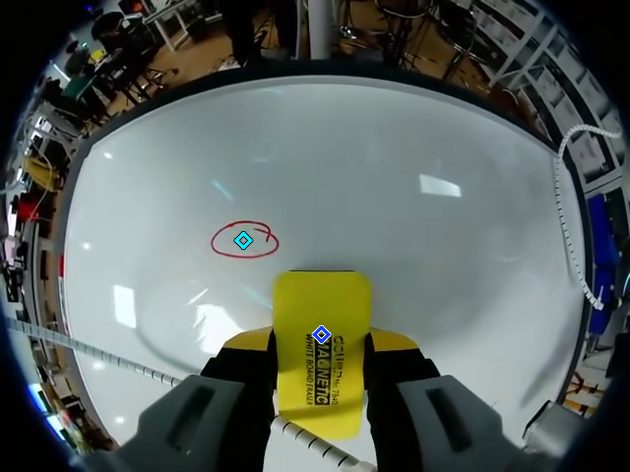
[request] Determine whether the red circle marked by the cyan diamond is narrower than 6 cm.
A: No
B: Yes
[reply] B
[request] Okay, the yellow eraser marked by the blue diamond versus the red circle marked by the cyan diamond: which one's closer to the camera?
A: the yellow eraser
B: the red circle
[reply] A
